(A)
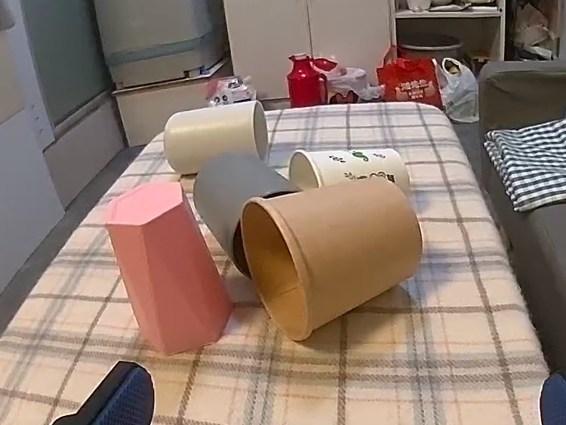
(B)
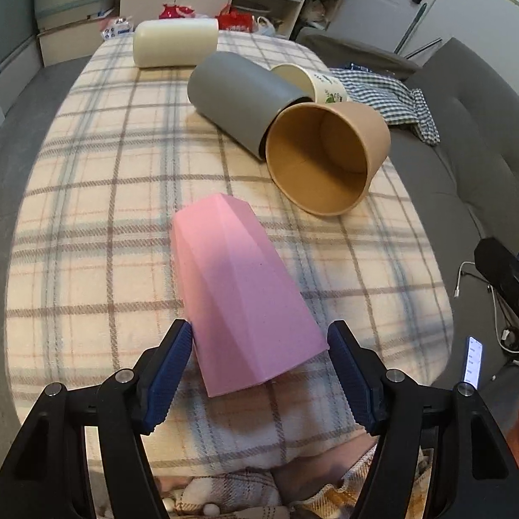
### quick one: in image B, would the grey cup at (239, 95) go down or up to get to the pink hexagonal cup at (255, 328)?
Down

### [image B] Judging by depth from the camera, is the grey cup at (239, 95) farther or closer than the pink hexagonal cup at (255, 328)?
Farther

